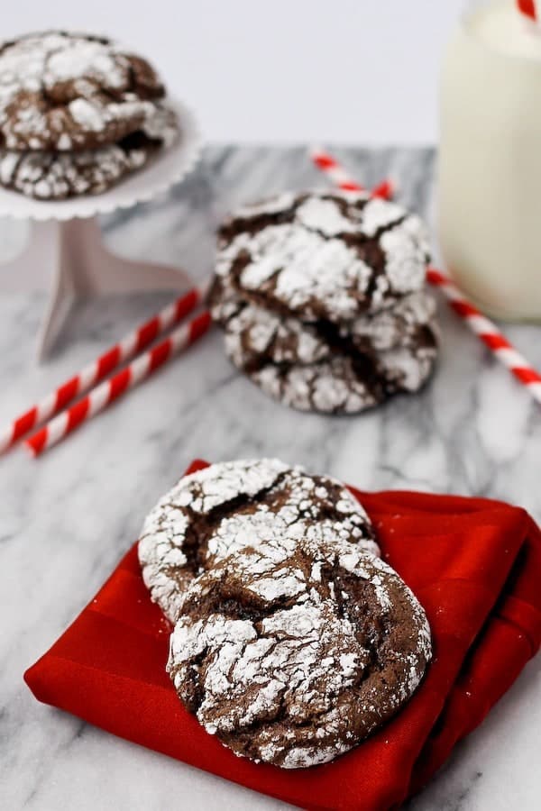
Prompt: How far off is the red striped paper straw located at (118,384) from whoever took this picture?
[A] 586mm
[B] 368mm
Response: [A] 586mm

